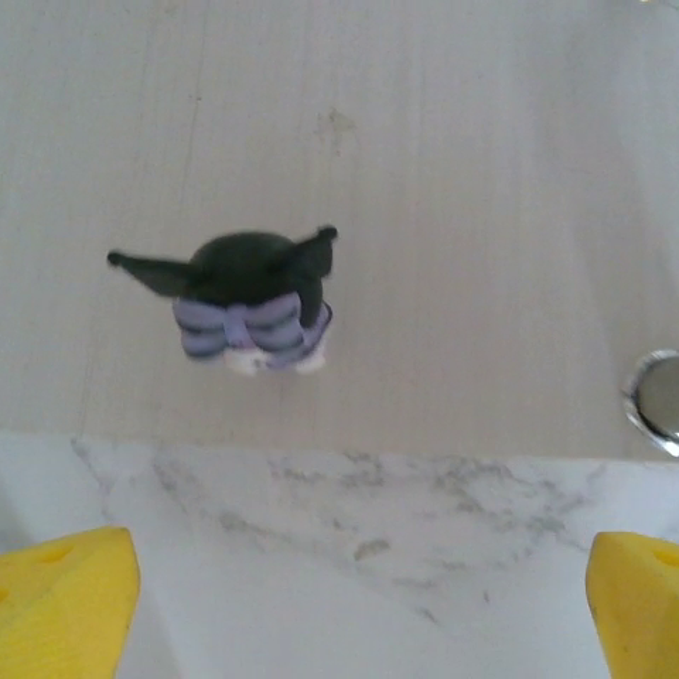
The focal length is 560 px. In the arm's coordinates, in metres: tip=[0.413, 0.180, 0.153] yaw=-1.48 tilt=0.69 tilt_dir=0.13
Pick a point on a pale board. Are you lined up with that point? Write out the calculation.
Pale board: at (508, 159)
Where the gripper would land if lowered straight down: (375, 519)
Error right in the image ≈ 0.045 m
Error up in the image ≈ 0.119 m
Image right, in the arm's axes = (cos(yaw), sin(yaw)) = (cos(-1.48), sin(-1.48)) = (0.091, -0.996)
Image up, in the arm's axes = (-sin(yaw), cos(yaw)) = (0.996, 0.091)
Move = error right × image right + error up × image up = 0.045 × (0.091, -0.996) + 0.119 × (0.996, 0.091) = (0.123, -0.034) m
New position = tip + move = (0.413, 0.180) + (0.123, -0.034) = (0.536, 0.146) m
Distance to move = √(0.123² + (-0.034)²) = 0.128 m
Lined up (within 0.02 m)? 0.128 ≥ 0.02, so no
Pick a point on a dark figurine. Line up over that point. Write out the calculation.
Dark figurine: at (251, 307)
Where the gripper would land if lowered straight down: (375, 519)
Error right in the image ≈ -0.027 m
Error up in the image ≈ 0.053 m
Image right, in the arm's axes = (cos(yaw), sin(yaw)) = (cos(-1.48), sin(-1.48)) = (0.091, -0.996)
Image up, in the arm's axes = (-sin(yaw), cos(yaw)) = (0.996, 0.091)
Move = error right × image right + error up × image up = -0.027 × (0.091, -0.996) + 0.053 × (0.996, 0.091) = (0.050, 0.032) m
New position = tip + move = (0.413, 0.180) + (0.050, 0.032) = (0.463, 0.212) m
Distance to move = √(0.050² + 0.032²) = 0.059 m
Already lined up (within 0.02 m)? 0.059 ≥ 0.02, so no
